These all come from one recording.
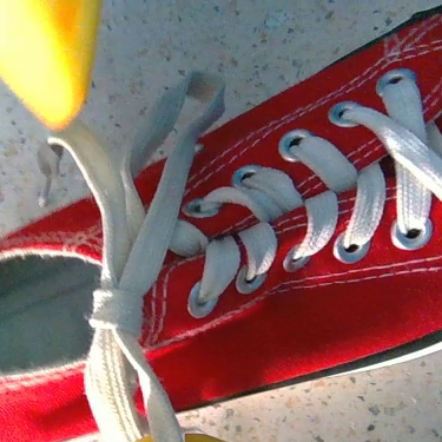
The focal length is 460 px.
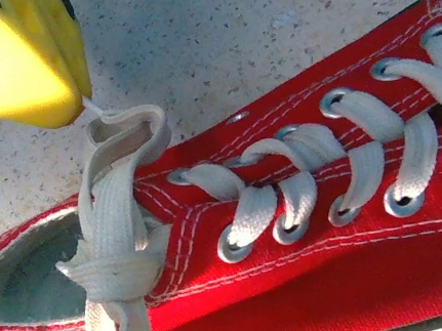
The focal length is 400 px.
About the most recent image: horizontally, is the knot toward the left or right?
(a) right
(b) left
b
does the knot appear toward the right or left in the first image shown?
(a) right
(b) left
b
